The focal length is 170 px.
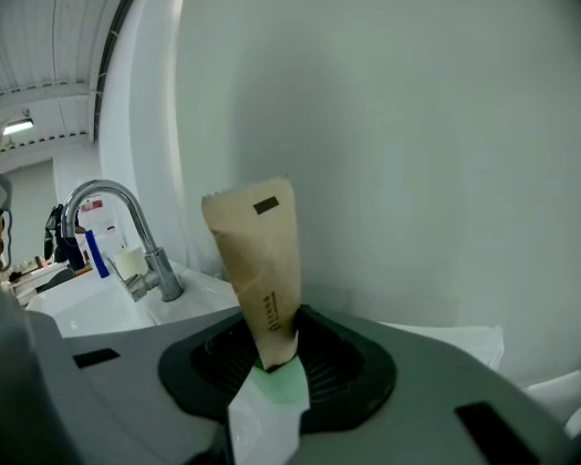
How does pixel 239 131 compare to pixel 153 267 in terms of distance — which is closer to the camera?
pixel 153 267

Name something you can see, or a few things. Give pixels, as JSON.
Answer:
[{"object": "tan packet", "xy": [258, 261]}]

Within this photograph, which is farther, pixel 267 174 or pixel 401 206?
pixel 267 174

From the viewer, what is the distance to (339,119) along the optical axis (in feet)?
0.755

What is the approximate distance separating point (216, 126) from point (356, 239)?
1.383 feet

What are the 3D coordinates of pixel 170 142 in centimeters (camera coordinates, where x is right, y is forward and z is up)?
(-42.1, 46.0, 31.6)

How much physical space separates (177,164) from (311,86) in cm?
50.7

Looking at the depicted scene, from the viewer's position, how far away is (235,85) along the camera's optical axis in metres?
0.293

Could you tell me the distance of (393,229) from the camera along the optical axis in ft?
0.809

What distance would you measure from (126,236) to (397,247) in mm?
1393

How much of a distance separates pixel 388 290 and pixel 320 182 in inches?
9.15

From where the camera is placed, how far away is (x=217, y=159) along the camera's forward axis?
1.270 feet

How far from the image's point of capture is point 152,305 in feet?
0.922

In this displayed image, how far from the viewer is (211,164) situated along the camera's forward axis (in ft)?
1.322

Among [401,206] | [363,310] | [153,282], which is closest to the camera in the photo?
[401,206]

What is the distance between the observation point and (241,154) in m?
0.344

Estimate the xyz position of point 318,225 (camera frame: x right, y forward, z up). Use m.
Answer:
(0.052, 0.310, 0.013)

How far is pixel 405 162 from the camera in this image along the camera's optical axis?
20.7 cm
